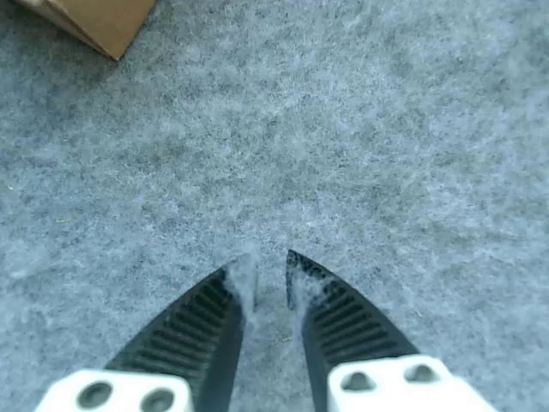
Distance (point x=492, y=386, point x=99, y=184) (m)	0.147
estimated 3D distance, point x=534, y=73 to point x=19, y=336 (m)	0.199
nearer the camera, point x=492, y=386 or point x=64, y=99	point x=492, y=386
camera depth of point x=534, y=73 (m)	0.126
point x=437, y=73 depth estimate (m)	0.129
